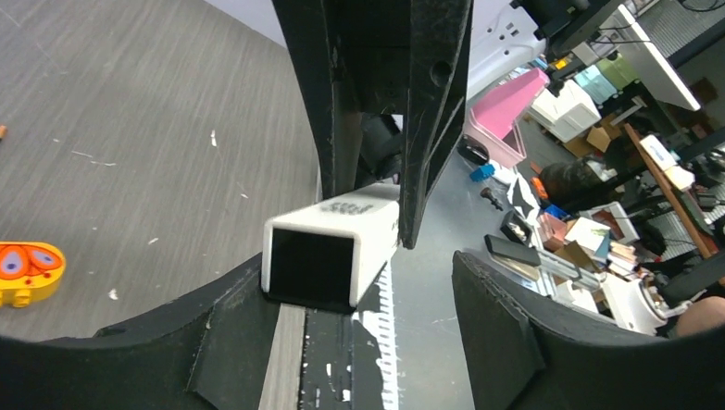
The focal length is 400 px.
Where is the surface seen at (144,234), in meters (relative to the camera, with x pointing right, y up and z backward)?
(-0.219, -0.030, -0.407)

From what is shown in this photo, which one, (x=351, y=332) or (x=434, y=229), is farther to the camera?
(x=434, y=229)

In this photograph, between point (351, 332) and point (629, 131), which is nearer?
point (351, 332)

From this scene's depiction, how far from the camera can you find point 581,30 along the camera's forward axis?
0.432 m

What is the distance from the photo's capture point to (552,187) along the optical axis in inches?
126.09

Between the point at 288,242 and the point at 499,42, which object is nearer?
the point at 288,242

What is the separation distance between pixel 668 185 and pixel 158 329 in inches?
118.52

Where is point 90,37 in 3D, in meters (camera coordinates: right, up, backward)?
(-0.333, 0.205, -0.493)

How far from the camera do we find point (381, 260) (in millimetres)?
137

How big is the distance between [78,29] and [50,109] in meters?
0.138

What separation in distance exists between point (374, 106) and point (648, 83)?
1.016 m

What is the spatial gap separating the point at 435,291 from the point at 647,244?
3615 mm

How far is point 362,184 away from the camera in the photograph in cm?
57.9

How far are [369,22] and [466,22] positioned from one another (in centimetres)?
4.6

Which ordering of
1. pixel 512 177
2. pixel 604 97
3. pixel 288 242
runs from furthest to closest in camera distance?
1. pixel 604 97
2. pixel 512 177
3. pixel 288 242

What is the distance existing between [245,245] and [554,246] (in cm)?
269.5

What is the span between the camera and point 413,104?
16.3cm

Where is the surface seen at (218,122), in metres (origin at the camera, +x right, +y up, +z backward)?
(-0.194, 0.111, -0.542)

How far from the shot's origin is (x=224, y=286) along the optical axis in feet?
0.333

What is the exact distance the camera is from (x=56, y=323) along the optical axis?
0.328 m

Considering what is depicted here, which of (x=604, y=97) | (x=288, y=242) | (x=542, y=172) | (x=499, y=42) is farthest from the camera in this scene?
(x=604, y=97)

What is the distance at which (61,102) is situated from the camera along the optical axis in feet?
1.407

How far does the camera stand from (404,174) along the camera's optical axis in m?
0.175
